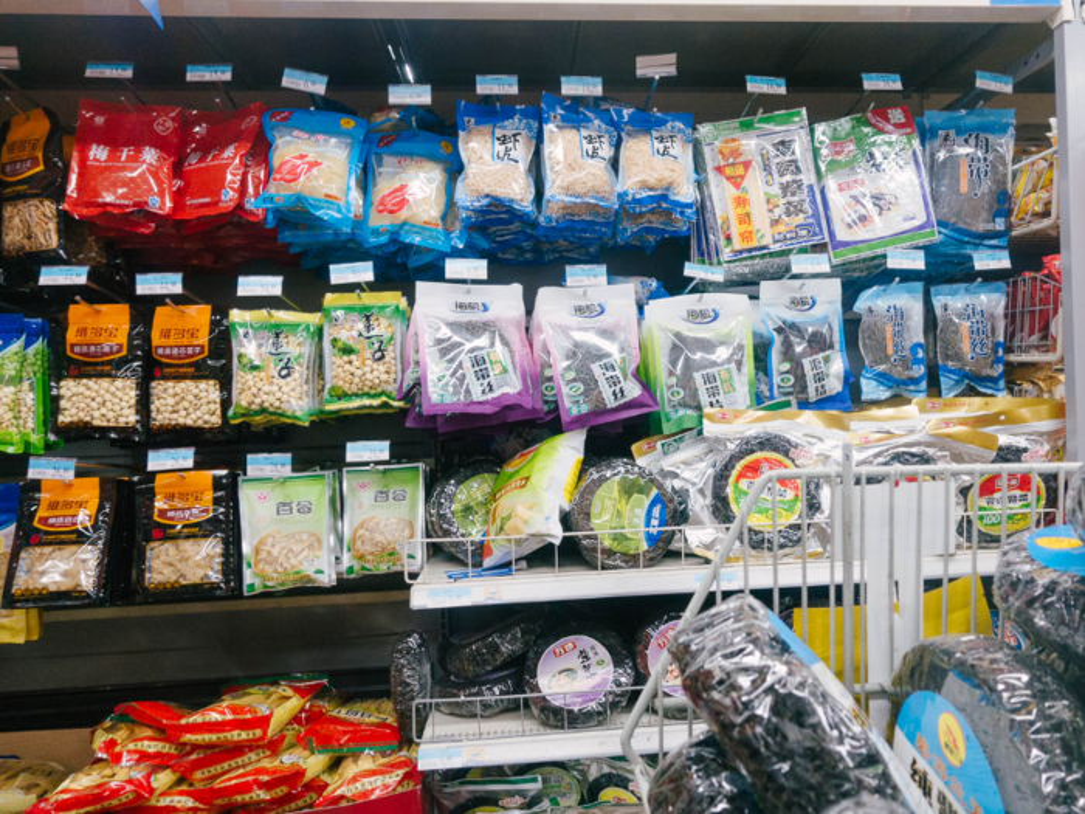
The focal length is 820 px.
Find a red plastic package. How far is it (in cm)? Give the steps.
Position in the image: (123, 158)
Opposite edges: (78, 216), (166, 107)
Apparent size = sqrt((166 - 78)^2 + (216 - 107)^2) = 140 px
True size ≈ 24.5 cm
Distance = focal length * true size / apparent size = 820 * 24.5 / 140 = 143.5 cm
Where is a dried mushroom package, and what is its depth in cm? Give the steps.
Position in the image: (99, 372)
Opposite edges: (99, 438), (101, 306)
Apparent size = sqrt((101 - 99)^2 + (438 - 306)^2) = 132 px
True size ≈ 22.9 cm
Distance = focal length * true size / apparent size = 820 * 22.9 / 132 = 142.3 cm
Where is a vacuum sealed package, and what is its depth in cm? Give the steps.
Position in the image: (783, 712)
Opposite edges: (693, 622), (916, 808)
Apparent size = sqrt((916 - 693)^2 + (808 - 622)^2) = 290 px
True size ≈ 24.0 cm
Distance = focal length * true size / apparent size = 820 * 24.0 / 290 = 67.9 cm
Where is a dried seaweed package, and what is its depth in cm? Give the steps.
Position in the image: (698, 355)
Opposite edges: (688, 428), (707, 293)
Apparent size = sqrt((707 - 688)^2 + (428 - 293)^2) = 136 px
True size ≈ 24.3 cm
Distance = focal length * true size / apparent size = 820 * 24.3 / 136 = 146.5 cm
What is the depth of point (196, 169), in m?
1.454
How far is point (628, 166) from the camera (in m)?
1.468
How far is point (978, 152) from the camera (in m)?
1.529
